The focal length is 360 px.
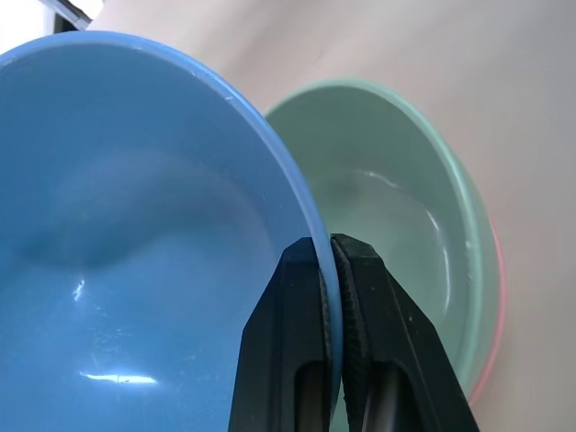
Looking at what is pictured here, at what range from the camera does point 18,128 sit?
111mm

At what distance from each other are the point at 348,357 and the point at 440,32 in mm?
194

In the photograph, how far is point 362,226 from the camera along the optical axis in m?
0.17

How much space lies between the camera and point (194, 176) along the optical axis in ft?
0.39

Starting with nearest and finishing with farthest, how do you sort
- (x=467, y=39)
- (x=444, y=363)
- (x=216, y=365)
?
(x=444, y=363) < (x=216, y=365) < (x=467, y=39)

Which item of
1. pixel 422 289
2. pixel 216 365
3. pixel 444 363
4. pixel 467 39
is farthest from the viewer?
pixel 467 39

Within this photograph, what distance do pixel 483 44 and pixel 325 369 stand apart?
18.8 centimetres

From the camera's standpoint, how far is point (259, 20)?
290 mm

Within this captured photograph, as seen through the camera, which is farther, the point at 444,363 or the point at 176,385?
the point at 176,385

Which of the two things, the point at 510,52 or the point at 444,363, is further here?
the point at 510,52

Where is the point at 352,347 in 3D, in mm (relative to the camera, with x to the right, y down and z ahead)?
(11, 24, 65)

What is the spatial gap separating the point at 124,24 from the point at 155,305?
447 millimetres

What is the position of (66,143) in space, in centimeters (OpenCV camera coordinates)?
(-7.2, -2.4, 11.8)

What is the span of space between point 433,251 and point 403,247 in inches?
0.49

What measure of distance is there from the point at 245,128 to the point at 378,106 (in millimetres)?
80

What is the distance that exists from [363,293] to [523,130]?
140 mm

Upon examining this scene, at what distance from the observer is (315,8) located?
256 mm

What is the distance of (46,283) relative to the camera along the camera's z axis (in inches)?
5.44

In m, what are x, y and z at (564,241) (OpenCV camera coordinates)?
(0.109, 0.010, 0.141)

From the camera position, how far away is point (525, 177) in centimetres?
15.4

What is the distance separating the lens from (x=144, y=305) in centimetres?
13.4

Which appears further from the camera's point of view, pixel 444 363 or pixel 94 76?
pixel 94 76

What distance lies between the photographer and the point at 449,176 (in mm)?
124
